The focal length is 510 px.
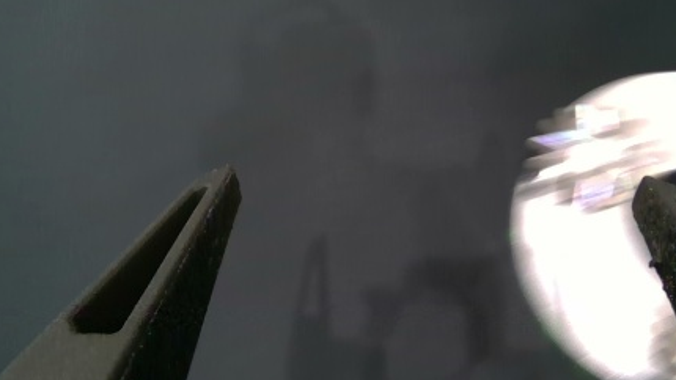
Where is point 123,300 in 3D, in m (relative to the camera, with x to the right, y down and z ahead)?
(-0.035, 0.018, 0.088)

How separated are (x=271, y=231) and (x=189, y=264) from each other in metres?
0.134

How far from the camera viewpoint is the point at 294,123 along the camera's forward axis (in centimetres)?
23.7

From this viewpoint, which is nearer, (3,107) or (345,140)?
(345,140)

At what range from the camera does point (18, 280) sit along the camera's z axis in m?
0.244

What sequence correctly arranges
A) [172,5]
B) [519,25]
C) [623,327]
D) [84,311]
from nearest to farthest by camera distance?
[84,311] < [623,327] < [519,25] < [172,5]

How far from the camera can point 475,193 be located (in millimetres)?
221

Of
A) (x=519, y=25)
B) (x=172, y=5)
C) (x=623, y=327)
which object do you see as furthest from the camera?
(x=172, y=5)

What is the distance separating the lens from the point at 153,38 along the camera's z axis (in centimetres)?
25.3

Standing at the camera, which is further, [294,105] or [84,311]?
[294,105]

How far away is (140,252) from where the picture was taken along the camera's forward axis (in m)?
0.096

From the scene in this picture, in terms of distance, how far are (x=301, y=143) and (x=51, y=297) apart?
0.430ft

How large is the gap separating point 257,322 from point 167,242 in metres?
0.135

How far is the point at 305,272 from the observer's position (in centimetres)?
22.7

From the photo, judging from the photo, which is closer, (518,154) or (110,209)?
(518,154)

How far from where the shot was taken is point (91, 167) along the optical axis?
0.248 meters

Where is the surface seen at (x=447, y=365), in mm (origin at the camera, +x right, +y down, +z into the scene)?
(47, 75, 213)

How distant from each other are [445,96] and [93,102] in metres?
0.164

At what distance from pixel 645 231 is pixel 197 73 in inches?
7.96

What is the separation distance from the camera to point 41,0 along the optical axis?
26.4 centimetres

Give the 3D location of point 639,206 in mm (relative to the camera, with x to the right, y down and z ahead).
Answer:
(74, 4, 118)

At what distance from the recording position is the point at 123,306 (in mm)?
88

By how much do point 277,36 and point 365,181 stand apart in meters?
0.080
